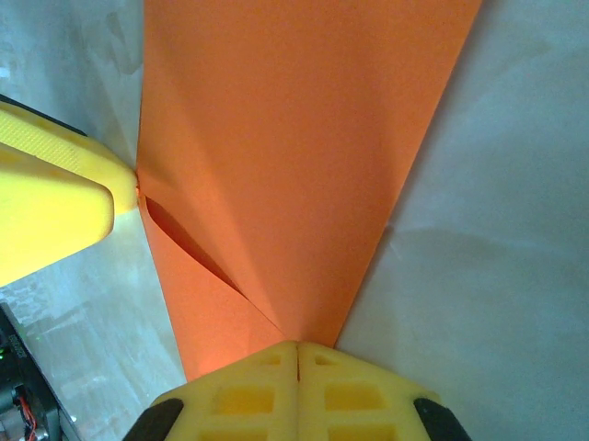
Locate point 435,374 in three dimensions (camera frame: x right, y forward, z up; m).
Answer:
(0.028, 0.071, -0.030)

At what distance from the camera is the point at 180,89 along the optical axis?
0.11m

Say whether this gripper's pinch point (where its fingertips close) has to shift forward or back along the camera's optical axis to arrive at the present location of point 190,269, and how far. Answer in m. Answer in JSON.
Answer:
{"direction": "forward", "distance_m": 0.028}

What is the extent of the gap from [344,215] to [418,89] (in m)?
0.03

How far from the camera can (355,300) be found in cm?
8.0

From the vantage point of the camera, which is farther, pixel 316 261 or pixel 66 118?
pixel 66 118

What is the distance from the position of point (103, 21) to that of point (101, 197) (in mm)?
74

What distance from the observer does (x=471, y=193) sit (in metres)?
0.06

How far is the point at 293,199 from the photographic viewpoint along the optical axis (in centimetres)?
8.6

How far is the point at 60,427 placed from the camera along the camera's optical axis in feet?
1.05

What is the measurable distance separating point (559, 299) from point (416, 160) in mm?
31

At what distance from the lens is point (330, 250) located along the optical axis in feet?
0.27

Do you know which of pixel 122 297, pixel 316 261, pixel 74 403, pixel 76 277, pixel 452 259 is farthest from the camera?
pixel 74 403

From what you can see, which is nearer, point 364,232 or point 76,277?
point 364,232

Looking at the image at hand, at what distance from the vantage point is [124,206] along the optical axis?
138 millimetres

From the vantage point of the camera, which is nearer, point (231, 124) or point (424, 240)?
point (424, 240)

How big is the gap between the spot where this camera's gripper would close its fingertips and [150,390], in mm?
110

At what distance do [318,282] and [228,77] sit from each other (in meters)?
0.06

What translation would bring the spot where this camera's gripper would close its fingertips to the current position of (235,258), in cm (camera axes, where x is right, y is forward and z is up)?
(-1.8, 1.2, 2.5)

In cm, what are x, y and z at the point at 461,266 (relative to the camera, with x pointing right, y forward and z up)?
(2.9, 6.3, -0.7)

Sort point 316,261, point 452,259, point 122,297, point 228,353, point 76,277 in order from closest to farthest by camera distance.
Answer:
point 452,259
point 316,261
point 228,353
point 122,297
point 76,277

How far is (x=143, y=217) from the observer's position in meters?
0.14

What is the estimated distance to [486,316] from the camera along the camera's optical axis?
2.45 inches

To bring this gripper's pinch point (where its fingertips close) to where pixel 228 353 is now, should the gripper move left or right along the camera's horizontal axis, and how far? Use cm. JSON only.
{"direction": "left", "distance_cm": 2.2}

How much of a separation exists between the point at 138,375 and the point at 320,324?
13.0 cm

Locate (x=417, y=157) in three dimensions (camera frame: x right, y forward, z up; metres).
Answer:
(0.022, 0.065, 0.012)
